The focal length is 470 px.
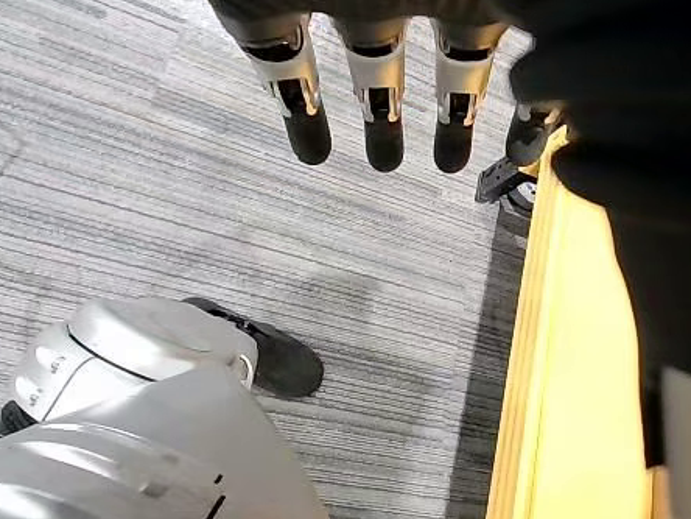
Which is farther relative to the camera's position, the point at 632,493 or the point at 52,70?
the point at 52,70

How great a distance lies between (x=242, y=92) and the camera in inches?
24.78

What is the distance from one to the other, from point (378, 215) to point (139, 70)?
34.1 cm

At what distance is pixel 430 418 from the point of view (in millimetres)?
621

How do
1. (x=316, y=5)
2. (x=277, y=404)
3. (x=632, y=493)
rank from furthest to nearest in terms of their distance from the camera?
1. (x=277, y=404)
2. (x=632, y=493)
3. (x=316, y=5)

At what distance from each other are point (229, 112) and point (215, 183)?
0.095 m

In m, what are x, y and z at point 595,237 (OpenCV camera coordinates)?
(0.276, -0.023, 0.486)

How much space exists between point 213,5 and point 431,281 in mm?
581

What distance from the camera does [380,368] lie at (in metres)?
0.616

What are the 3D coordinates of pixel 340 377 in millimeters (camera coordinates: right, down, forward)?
(-4, 149, 602)

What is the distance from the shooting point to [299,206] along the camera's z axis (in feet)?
2.047

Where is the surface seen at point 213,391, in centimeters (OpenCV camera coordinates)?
(-6.0, 6.2, 23.6)

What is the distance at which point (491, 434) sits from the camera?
2.092 feet

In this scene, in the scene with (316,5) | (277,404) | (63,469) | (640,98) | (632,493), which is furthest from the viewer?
(277,404)

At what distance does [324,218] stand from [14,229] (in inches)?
12.91

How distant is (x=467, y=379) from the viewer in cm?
64.3

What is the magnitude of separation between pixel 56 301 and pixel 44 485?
1.504 feet

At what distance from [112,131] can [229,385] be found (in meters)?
0.457

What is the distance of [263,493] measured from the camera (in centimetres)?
17.6

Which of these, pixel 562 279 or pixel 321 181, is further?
pixel 321 181

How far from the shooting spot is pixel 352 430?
0.595 m

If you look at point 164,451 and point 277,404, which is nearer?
point 164,451

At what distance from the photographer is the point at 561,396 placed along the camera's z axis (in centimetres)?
44.3
